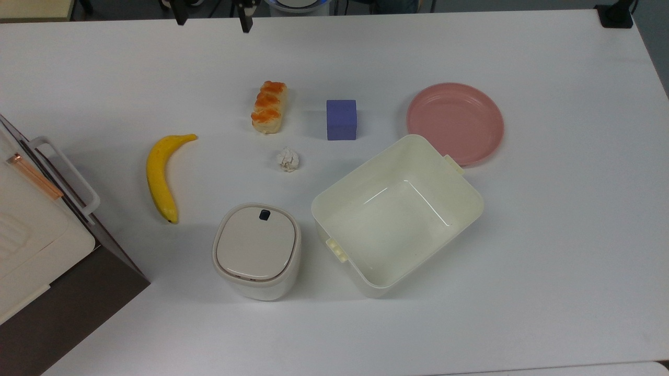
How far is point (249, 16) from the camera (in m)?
0.590
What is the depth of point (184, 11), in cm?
62.4
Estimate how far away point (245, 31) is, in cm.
60.5
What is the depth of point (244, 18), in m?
0.593
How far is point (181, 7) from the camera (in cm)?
61.5
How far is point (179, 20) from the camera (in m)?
0.615
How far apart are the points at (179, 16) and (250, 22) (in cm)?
9.8
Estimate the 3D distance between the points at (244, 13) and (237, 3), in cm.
1.9
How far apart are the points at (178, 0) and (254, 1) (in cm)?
11.6
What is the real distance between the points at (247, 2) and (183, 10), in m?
0.106
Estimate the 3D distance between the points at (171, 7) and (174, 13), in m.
0.009
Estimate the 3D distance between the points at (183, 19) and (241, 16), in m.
0.093
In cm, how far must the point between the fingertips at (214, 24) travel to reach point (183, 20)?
4.3
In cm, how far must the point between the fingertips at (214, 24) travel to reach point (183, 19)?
4.3
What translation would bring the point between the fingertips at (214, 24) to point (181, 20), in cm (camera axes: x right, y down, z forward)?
-4.4, -0.4, -0.3
